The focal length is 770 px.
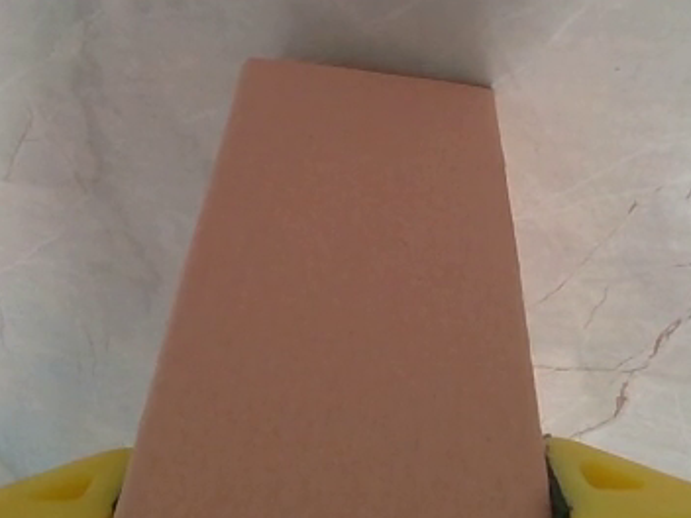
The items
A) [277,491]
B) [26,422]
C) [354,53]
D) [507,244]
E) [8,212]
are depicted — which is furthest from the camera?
[26,422]

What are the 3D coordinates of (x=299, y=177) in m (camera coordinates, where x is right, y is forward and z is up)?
(-0.006, 0.103, 0.011)

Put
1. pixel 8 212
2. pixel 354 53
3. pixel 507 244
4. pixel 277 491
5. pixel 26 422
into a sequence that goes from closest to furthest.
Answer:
pixel 277 491, pixel 507 244, pixel 354 53, pixel 8 212, pixel 26 422

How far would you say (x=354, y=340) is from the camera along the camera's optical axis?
86 mm

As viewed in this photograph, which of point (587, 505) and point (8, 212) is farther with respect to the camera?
point (8, 212)

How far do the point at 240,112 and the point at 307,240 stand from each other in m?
0.03

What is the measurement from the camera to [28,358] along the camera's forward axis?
0.24m

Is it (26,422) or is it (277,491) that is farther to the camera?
(26,422)

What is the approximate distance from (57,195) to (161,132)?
0.04 m

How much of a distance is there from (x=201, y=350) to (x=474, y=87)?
64mm

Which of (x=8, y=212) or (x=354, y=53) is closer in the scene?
(x=354, y=53)

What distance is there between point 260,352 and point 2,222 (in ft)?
0.45

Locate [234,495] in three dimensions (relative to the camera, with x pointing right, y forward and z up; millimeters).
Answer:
(-10, 73, -22)

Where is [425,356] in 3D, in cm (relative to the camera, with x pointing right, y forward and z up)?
(0.9, 8.6, -1.1)

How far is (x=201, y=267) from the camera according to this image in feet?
0.30

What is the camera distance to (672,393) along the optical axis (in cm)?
16.2

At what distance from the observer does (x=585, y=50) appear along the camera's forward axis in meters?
0.11

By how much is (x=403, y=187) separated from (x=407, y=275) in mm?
15

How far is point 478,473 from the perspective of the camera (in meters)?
0.08

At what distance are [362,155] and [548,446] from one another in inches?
1.76

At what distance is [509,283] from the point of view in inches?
3.74

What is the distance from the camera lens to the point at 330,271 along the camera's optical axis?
9.2cm

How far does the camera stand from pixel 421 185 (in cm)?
10.4
